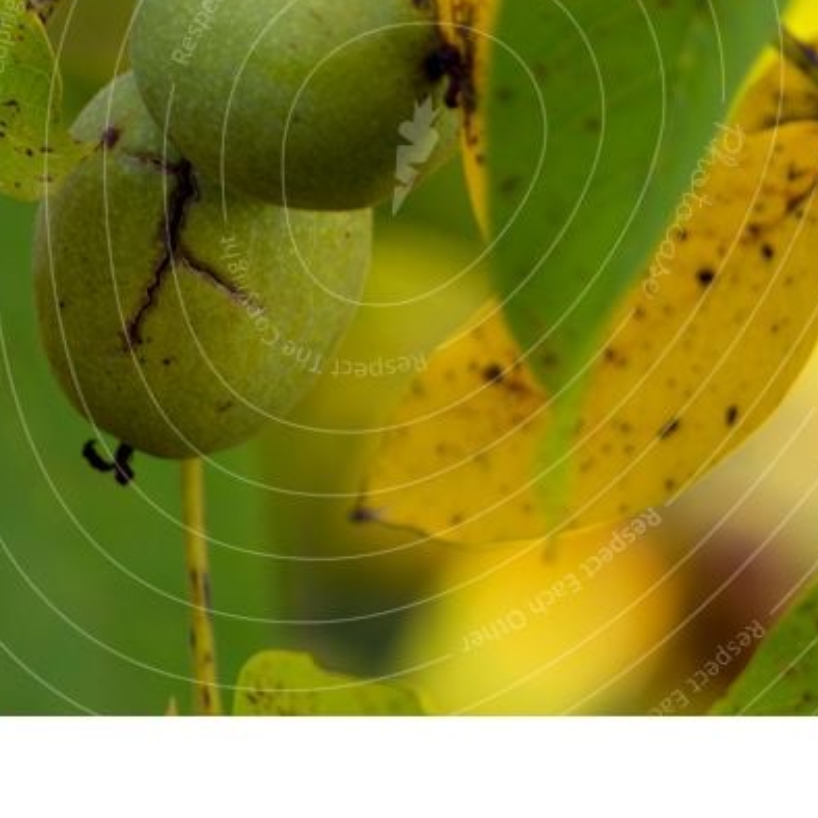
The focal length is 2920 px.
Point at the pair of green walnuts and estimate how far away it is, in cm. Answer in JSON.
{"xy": [241, 160], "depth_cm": 36.1}
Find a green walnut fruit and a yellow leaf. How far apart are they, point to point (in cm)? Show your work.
Green walnut fruit: at (183, 289), depth ≈ 38.5 cm
Yellow leaf: at (648, 360), depth ≈ 40.3 cm
Offset across the image ≈ 6.4 cm
Depth offset = 40.3 - 38.5 = 1.8 cm
Total distance = √(offset across the image² + depth offset²) = √(6.4² + 1.8²) = 6.6 cm
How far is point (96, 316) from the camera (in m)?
0.39
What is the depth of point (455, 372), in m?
0.42
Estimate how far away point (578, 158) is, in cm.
32.3
